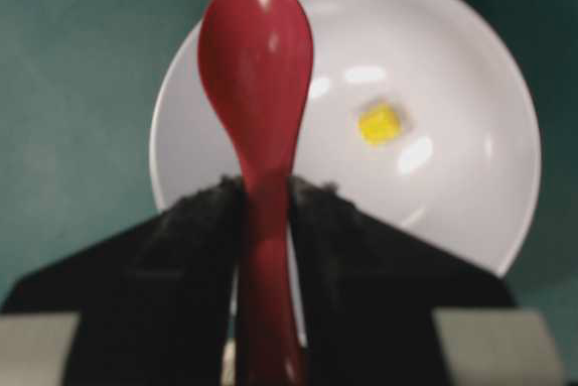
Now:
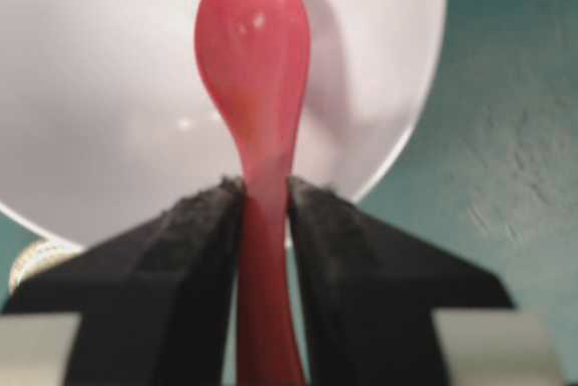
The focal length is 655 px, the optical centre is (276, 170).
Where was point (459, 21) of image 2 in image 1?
[557, 178]
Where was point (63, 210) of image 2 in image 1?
hidden
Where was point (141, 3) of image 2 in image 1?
[317, 164]
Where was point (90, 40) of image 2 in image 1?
hidden
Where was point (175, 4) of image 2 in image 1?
[341, 165]
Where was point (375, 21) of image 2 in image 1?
[487, 170]
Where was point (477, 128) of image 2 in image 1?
out of view
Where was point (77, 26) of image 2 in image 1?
hidden
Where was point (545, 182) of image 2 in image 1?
out of view
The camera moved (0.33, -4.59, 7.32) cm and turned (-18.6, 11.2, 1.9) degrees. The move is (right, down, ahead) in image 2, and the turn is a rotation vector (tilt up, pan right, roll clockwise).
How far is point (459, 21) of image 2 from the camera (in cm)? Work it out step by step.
In image 1: (557, 178)
Lens distortion: small
Without the rotation = (557, 178) rotated by (18.6, -11.2, -1.9) degrees = (421, -43)
Shift in y = -43 − 21 = -64 px
Pixels from centre = -43 − 170 = -213 px
Depth = (focal length × move down − pixels from centre × move ahead) / shift = (655 × (-4.59) − (-213) × 7.32) / (-64) = (-3006.45 − (-1559.16)) / (-64) = -1447.29 / (-64) = 22.6 cm
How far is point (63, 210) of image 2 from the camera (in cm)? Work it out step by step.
In image 1: hidden, so can't triangulate
Depth by eye ≈ 20.2 cm
